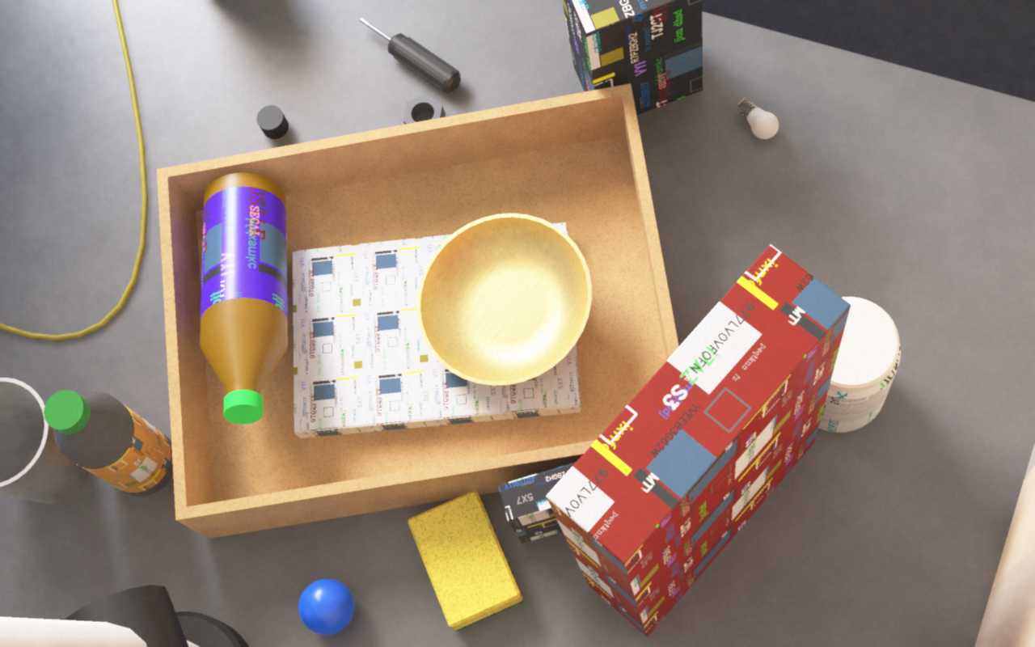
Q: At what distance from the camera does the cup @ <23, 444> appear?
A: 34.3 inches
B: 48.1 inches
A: B
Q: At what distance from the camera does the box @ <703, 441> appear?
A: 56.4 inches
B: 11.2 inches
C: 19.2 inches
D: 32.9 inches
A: D
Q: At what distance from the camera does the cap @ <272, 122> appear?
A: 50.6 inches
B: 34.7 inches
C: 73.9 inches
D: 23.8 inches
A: A
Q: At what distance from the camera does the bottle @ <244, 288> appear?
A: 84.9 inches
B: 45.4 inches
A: B
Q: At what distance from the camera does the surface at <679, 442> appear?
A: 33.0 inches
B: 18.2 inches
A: A
